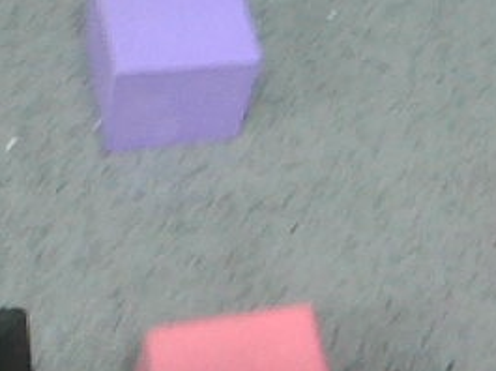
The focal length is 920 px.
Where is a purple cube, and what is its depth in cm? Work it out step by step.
Location: (169, 36)
Edge pixels: (87, 54), (255, 37)
Span in pixels = sqrt((255 - 87)**2 + (54 - 37)**2) = 169 px
Real span ~ 7.4 cm
Distance from the camera = focal length * real span / span in pixels = 920 * 7.4 / 169 = 40.3 cm
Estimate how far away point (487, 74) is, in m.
0.49
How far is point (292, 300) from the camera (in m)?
0.39
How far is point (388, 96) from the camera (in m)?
0.46
